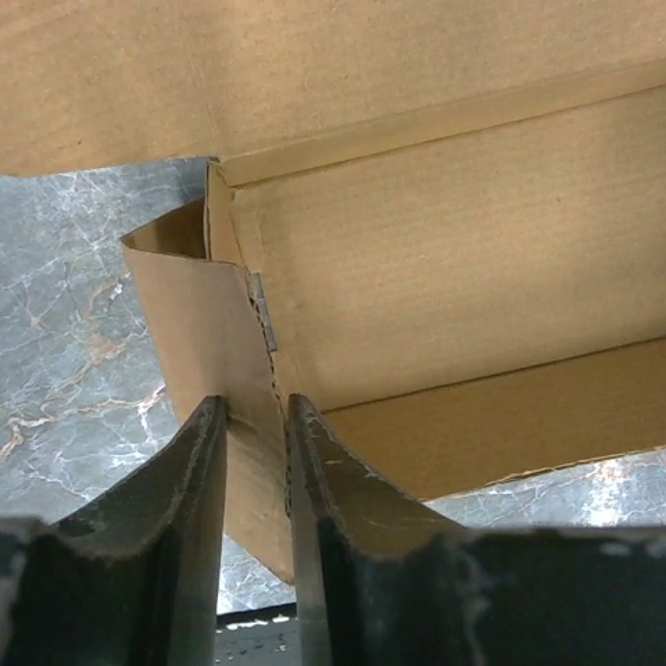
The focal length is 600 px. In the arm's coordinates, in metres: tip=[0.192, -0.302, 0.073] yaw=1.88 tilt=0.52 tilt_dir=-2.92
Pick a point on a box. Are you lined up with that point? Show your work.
Box: pixel (505, 250)
Spot straight below the gripper: (255, 409)
Error right in the picture ≈ 0.087 m
Error up in the picture ≈ 0.025 m
Picture right, in the arm's axes = (cos(yaw), sin(yaw)) = (cos(1.88), sin(1.88)) = (-0.304, 0.953)
Picture up, in the arm's axes = (-sin(yaw), cos(yaw)) = (-0.953, -0.304)
Move = error right · picture right + error up · picture up = 0.087 · (-0.304, 0.953) + 0.025 · (-0.953, -0.304) = (-0.050, 0.075) m
Goal = tip + move = (0.192, -0.302) + (-0.050, 0.075) = (0.142, -0.227) m
Distance to move = √((-0.050)² + 0.075²) = 0.090 m
Lined up (within 0.02 m)? 0.090 ≥ 0.02, so no
